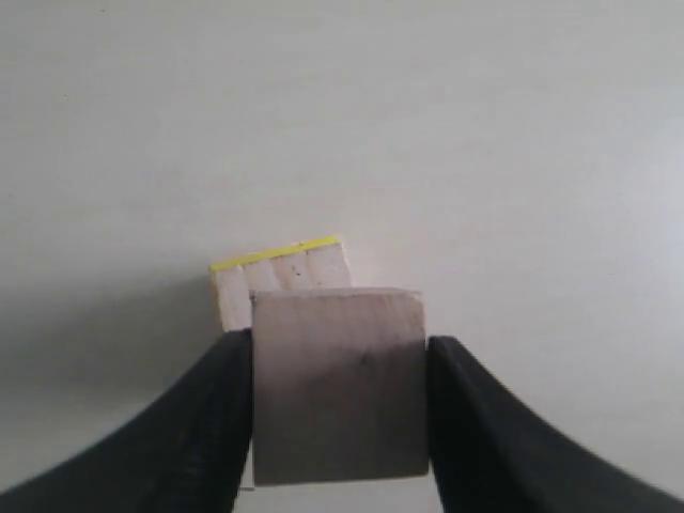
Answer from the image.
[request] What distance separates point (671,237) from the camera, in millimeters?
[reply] 420 mm
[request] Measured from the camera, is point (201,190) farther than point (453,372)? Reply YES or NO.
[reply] YES
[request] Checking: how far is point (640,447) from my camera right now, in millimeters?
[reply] 394 mm
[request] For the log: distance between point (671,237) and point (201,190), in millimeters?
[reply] 366 mm
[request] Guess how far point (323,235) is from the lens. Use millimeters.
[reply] 385 mm
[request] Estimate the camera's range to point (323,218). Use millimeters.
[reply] 387 mm
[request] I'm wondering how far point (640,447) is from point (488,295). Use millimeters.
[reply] 158 mm
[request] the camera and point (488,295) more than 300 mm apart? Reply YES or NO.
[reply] YES
